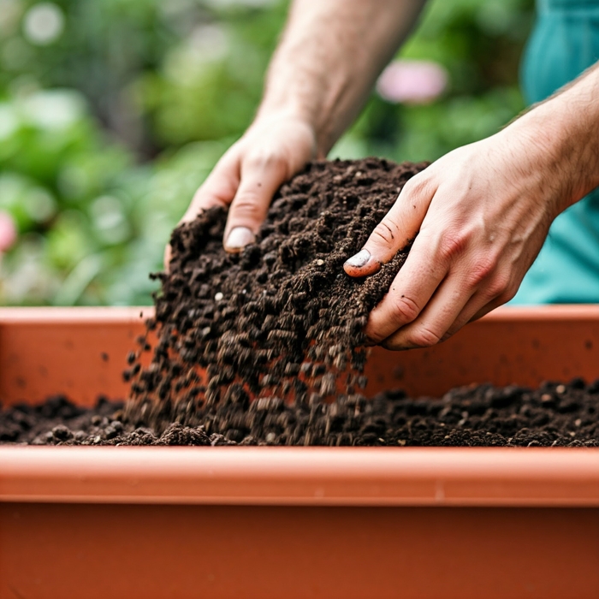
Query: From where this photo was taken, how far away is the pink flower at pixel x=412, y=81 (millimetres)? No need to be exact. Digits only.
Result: 1435
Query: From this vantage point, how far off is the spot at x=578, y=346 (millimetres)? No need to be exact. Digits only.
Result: 725
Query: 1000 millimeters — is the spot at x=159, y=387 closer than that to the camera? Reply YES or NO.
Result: YES
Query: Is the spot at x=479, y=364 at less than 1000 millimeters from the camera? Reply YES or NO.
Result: YES
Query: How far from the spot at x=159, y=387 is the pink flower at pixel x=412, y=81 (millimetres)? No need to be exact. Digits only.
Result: 895
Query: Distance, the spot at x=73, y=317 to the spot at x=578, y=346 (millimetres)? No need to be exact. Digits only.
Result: 359
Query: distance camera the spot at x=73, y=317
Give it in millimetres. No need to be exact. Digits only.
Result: 742
